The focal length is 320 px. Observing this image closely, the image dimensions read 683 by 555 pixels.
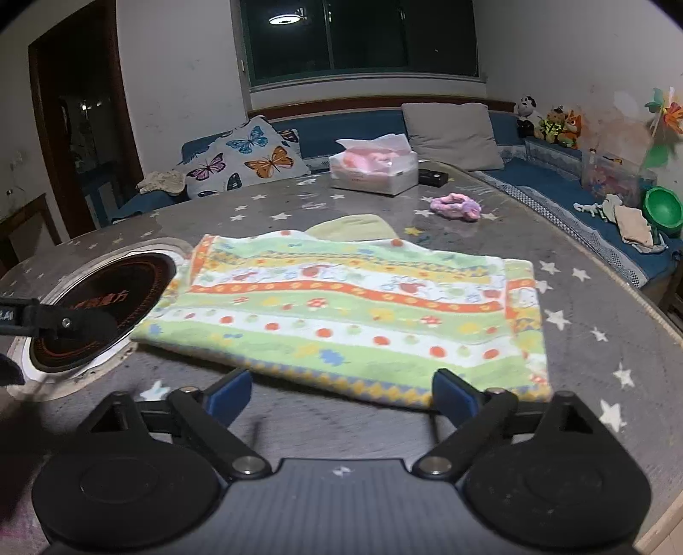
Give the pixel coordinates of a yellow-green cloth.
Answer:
(350, 226)

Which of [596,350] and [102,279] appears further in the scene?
[102,279]

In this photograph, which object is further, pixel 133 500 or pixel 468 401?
pixel 468 401

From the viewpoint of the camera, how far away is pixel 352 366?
0.184 m

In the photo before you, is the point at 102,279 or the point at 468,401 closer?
the point at 468,401

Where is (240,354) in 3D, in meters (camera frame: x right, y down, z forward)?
(-0.066, 0.038, 0.196)

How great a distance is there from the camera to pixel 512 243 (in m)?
0.319

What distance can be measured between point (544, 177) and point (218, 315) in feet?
6.587

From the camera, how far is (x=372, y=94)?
7.244 feet

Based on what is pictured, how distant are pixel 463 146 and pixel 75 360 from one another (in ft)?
6.824

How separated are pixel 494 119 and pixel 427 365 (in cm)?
231.4

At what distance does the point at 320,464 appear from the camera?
5.7 cm

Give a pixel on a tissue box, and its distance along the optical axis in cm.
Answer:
[374, 169], 45.9 cm

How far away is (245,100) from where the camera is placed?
1.819m

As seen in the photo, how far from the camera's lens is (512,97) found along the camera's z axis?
199.6 centimetres

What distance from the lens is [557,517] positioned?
3.3cm

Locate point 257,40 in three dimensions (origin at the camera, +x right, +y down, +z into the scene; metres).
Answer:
(-0.706, -2.133, 1.944)

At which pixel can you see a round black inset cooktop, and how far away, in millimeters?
[107, 299], 324 millimeters

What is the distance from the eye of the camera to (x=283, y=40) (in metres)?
1.988

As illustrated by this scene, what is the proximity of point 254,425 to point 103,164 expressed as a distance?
12.810 feet
